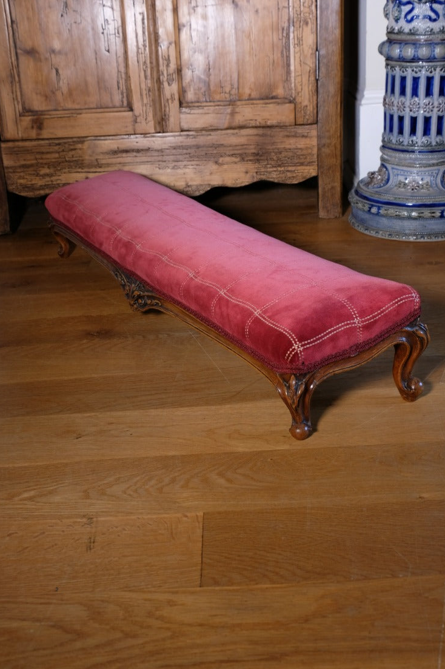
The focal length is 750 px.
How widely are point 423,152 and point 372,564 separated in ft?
6.48

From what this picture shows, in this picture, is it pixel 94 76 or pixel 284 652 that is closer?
pixel 284 652

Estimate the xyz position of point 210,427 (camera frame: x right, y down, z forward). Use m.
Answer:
(-0.03, 0.22, 1.75)

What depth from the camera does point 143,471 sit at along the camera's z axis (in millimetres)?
1595

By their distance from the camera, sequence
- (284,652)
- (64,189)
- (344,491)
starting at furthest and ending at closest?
(64,189)
(344,491)
(284,652)

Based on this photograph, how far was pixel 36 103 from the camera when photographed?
9.98ft

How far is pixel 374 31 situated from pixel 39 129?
149cm

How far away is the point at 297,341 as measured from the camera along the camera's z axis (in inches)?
60.8

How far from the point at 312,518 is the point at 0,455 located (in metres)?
0.72

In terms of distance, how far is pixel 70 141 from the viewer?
3082 millimetres

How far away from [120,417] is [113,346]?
42cm

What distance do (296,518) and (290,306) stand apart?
17.7 inches

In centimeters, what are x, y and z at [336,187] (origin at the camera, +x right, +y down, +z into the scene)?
(48, -62, 316)

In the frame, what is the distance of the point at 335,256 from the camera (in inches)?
109

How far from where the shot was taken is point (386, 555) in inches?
51.8

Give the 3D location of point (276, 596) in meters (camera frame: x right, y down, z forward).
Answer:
(0.09, 0.44, 1.24)

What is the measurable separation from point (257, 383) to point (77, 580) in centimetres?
79

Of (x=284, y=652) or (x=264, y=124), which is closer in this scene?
(x=284, y=652)

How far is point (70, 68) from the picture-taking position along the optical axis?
301cm

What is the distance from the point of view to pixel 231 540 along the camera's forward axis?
54.3 inches

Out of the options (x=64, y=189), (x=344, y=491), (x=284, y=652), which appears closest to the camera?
(x=284, y=652)

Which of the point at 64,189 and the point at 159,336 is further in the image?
the point at 64,189

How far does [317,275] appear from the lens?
1730 mm
